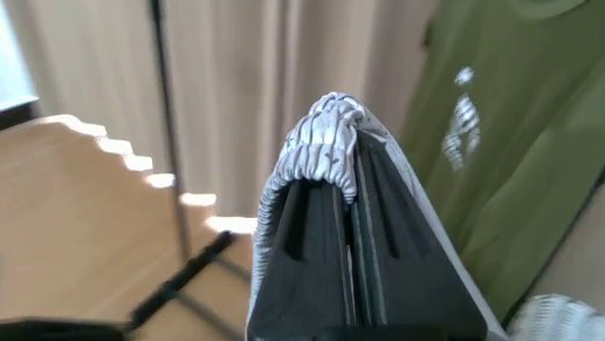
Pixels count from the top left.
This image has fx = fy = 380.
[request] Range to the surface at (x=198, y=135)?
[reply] 1114 mm
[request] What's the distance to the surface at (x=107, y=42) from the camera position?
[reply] 994 mm
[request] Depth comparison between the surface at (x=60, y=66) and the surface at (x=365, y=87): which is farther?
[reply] The surface at (x=60, y=66)
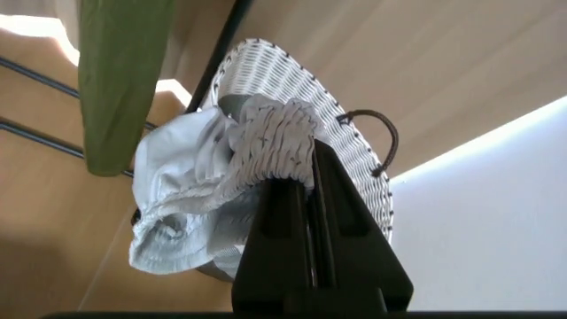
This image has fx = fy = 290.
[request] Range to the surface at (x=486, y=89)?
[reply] 774 mm
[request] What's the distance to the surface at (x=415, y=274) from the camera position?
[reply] 885 mm
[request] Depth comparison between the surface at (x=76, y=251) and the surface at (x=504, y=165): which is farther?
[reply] The surface at (x=504, y=165)
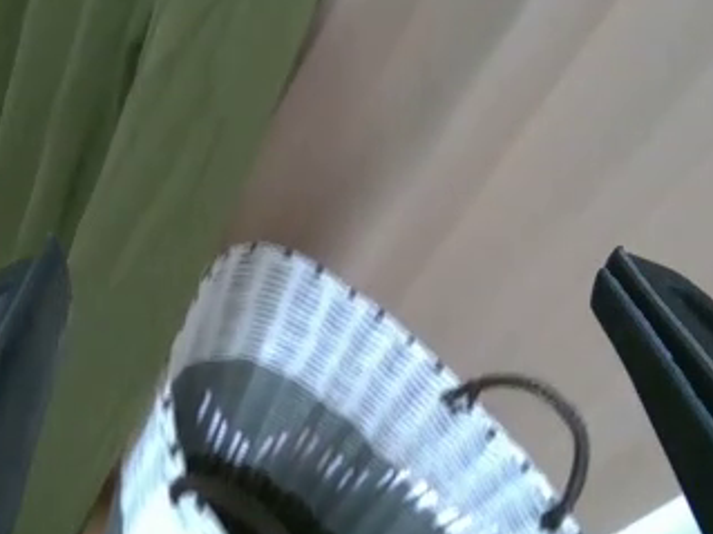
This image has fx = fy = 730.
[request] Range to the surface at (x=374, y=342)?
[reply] 747 mm
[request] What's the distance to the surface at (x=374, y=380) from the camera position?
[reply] 758 mm
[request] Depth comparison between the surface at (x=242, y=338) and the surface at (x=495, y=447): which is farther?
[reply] The surface at (x=242, y=338)
